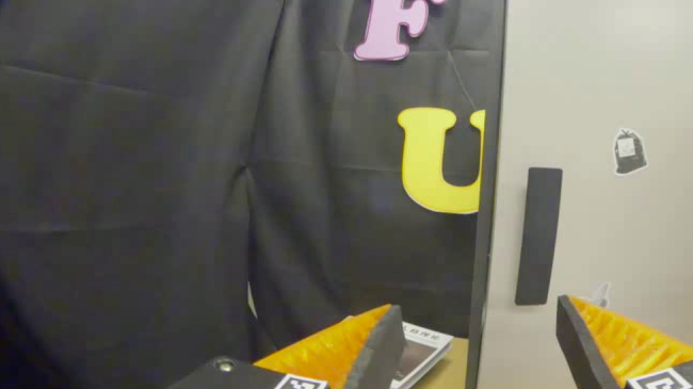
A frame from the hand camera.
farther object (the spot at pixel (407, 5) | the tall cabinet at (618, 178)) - The spot at pixel (407, 5)
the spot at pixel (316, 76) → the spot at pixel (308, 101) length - 4.0in
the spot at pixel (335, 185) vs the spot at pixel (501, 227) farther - The spot at pixel (335, 185)
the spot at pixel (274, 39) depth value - 45.7in
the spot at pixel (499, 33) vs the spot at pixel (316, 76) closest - The spot at pixel (499, 33)
